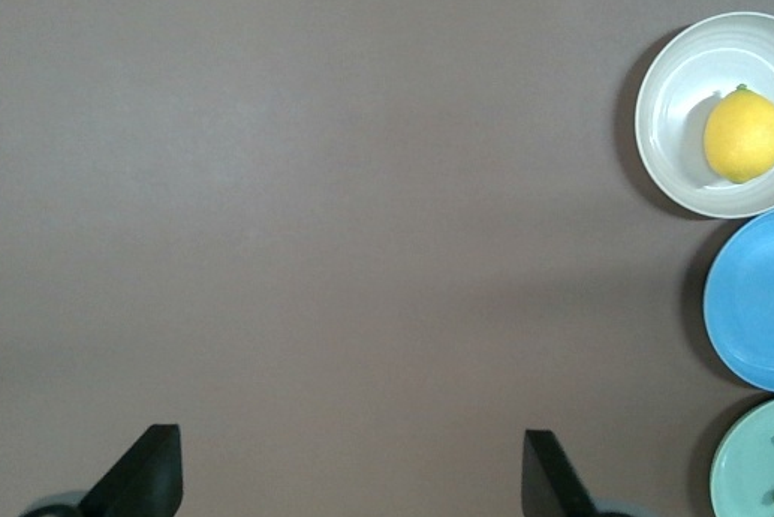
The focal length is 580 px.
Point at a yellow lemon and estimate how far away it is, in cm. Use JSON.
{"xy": [746, 128], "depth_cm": 52.5}
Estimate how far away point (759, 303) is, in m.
0.599
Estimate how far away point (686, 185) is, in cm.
58.3
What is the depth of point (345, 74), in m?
0.582
